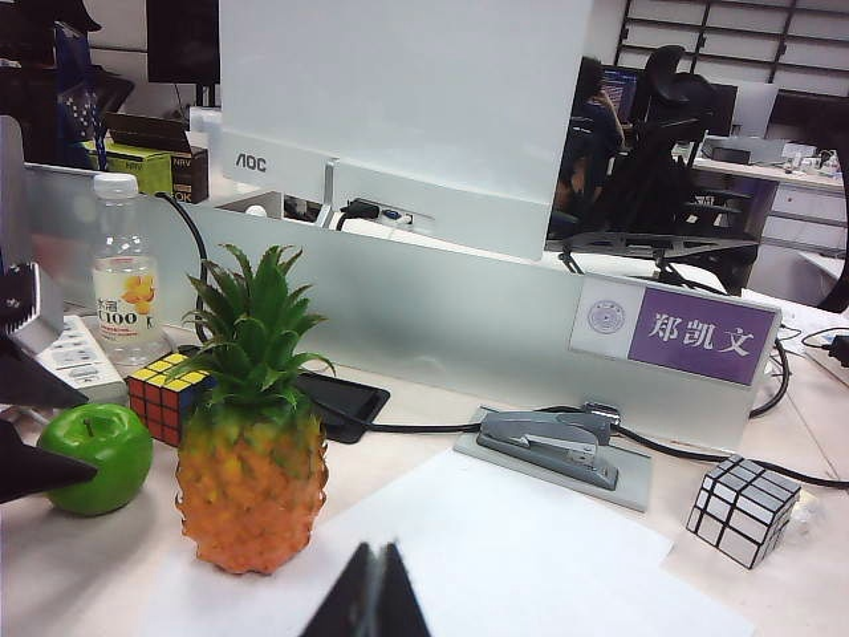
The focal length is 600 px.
- the glossy green apple distance along gripper axis: 26.0 cm.
- side shift to align with the glossy green apple: 23.0 cm to the left.
